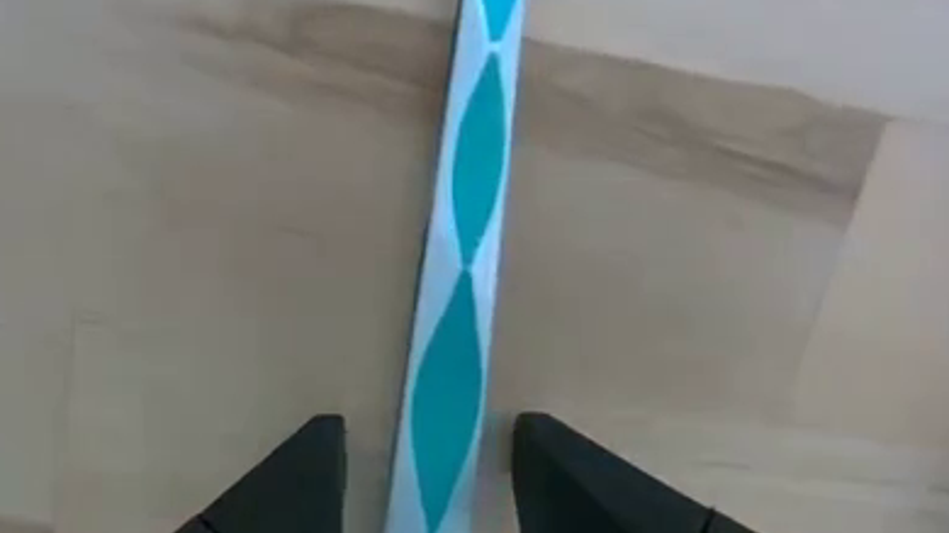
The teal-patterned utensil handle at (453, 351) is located 2.1cm from the end effector's fingertips.
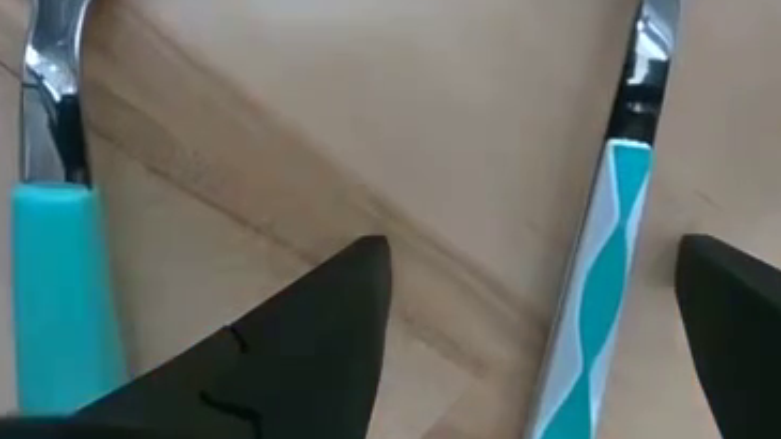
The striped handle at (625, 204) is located 1.8cm from the end effector's fingertips.
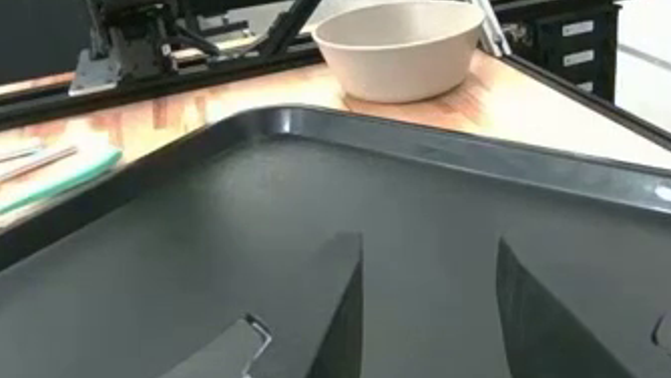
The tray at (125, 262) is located 35.7cm from the end effector's fingertips.
